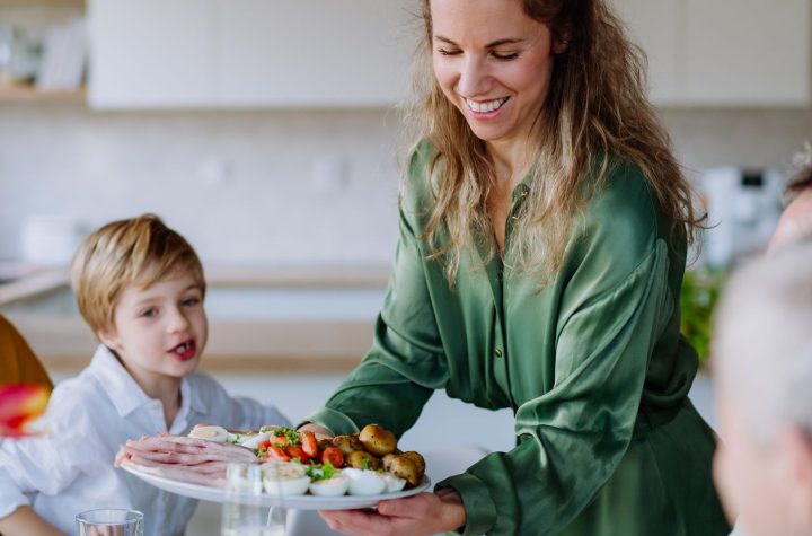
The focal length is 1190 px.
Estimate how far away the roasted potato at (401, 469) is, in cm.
148.7
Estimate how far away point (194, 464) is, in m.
1.46
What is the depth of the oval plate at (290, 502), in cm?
137.5
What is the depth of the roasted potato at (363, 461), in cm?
149.1
